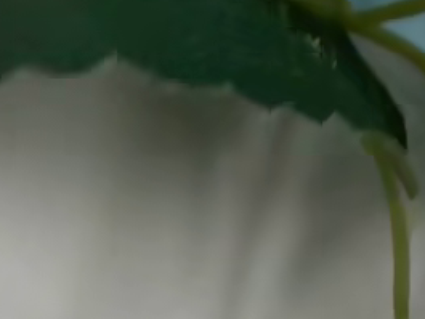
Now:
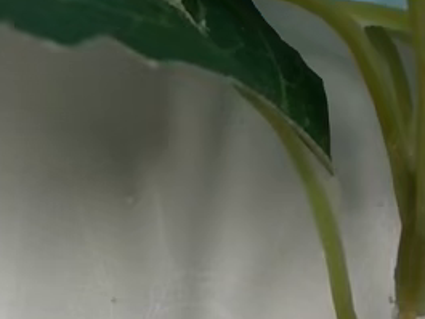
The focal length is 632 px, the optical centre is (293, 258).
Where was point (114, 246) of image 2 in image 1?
[182, 213]
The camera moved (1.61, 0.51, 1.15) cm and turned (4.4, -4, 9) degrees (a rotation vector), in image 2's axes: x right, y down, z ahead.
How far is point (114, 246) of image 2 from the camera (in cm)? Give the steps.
Same point in image 1: (182, 213)
Lens distortion: small
Without the rotation = (182, 213) rotated by (-4.4, 4, -9) degrees = (225, 276)
Parallax in x = 225 - 114 = 111 px
Pixels from centre = 225 - 293 = -68 px
Depth = (focal length · move right - pixels from centre · move ahead) / parallax = (632 · 1.61 - (-68) · 1.15) / 111 = (1017.52 - (-78.2)) / 111 = 1095.72 / 111 = 9.9 cm
